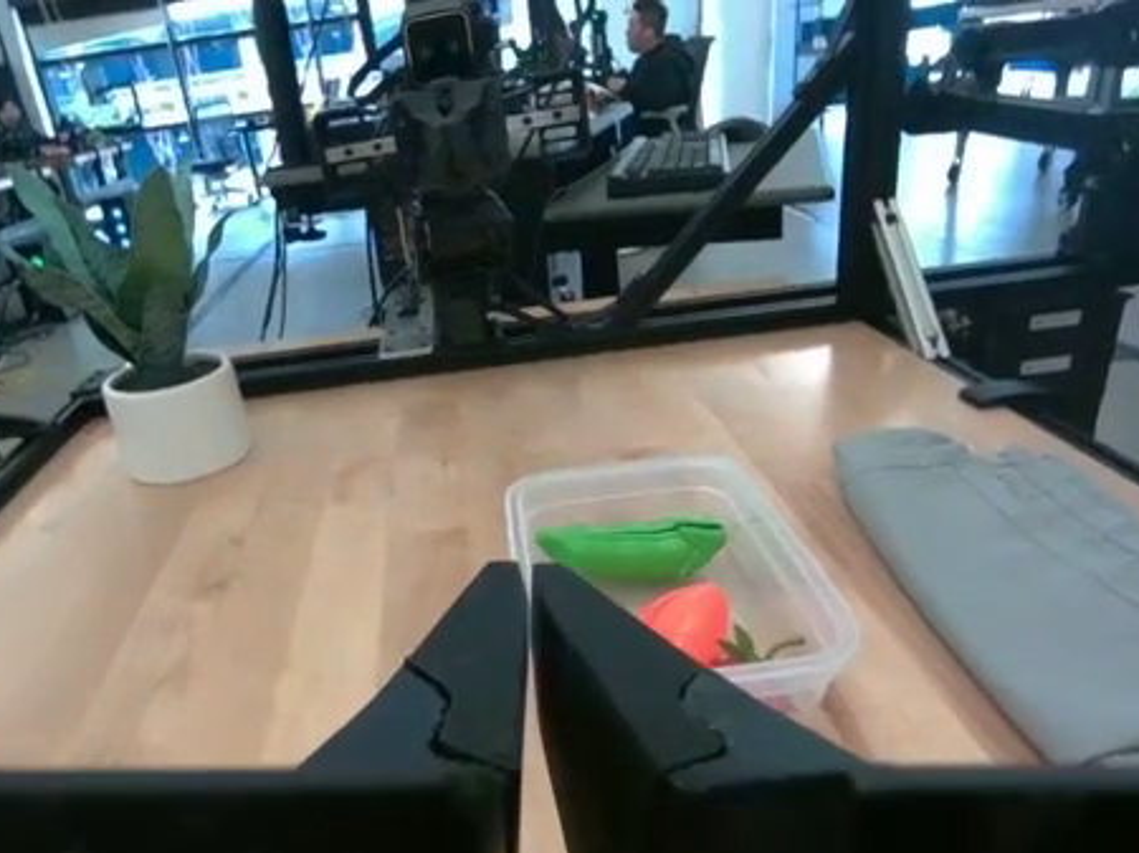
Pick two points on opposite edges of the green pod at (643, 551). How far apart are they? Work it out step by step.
Real size ≈ 8.5 cm
Opposite edges: (545, 551), (717, 551)
Size in the image = 717 − 545 = 172 px
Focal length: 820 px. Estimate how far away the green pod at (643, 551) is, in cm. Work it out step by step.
Distance from the camera = focal length × real size / size in the image = 820 × 8.5 / 172 = 40.5 cm
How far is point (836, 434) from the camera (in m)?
0.542
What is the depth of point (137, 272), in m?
0.552
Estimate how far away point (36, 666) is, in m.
0.423
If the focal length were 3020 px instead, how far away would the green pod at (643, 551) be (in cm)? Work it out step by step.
Distance from the camera = focal length × real size / size in the image = 3020 × 8.5 / 172 = 149.2 cm
